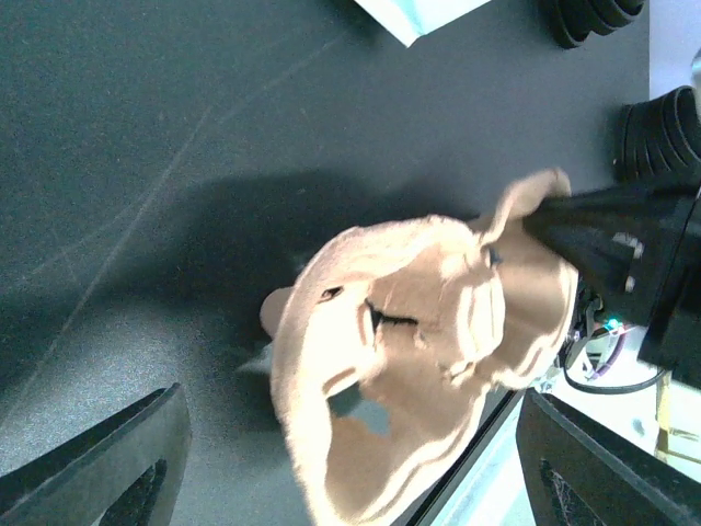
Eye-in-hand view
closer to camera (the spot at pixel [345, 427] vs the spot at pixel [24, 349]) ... The spot at pixel [24, 349].
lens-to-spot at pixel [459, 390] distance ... 0.168 metres.
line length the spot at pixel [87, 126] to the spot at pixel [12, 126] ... 0.016 metres.
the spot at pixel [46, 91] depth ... 0.105 metres.
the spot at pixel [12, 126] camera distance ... 0.101 metres.
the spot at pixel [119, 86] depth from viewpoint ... 0.116 metres.
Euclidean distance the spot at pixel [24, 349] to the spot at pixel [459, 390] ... 0.141 metres.
